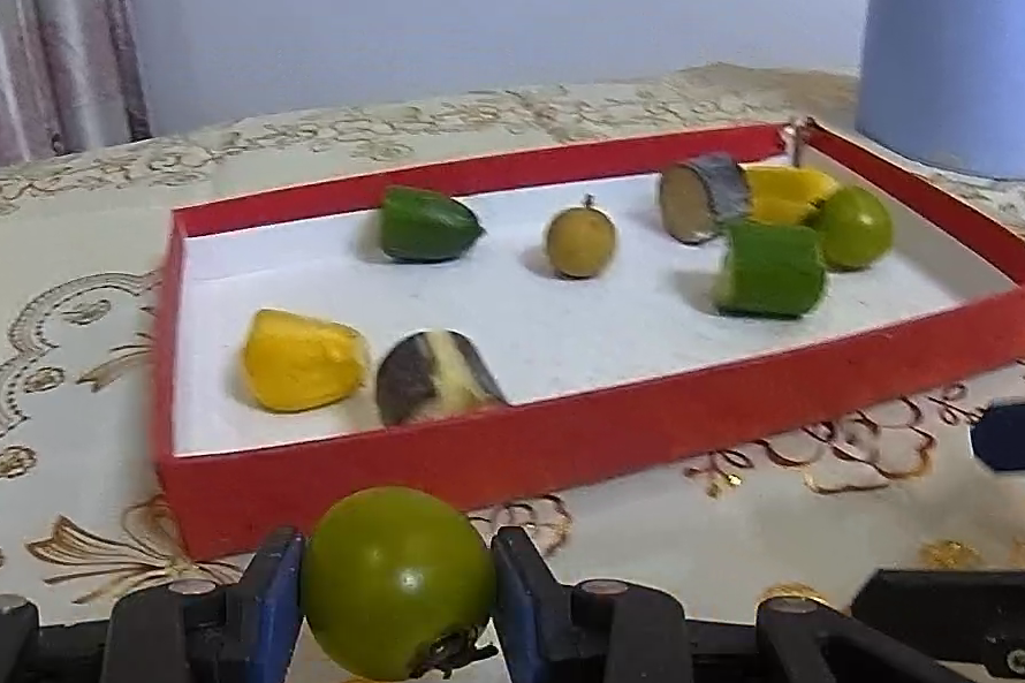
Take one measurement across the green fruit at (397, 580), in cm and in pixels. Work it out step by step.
Physical span: about 3.2 cm
Endpoints: (397, 487), (397, 680)
Span in the image = 680 - 487 = 193 px
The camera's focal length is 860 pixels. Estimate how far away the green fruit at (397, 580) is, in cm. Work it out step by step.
Depth = focal length * physical span / span in the image = 860 * 3.2 / 193 = 14.3 cm
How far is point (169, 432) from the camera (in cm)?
23.0
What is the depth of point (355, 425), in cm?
26.9
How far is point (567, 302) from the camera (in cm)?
33.0
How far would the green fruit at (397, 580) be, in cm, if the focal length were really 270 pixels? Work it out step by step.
Depth = focal length * physical span / span in the image = 270 * 3.2 / 193 = 4.5 cm
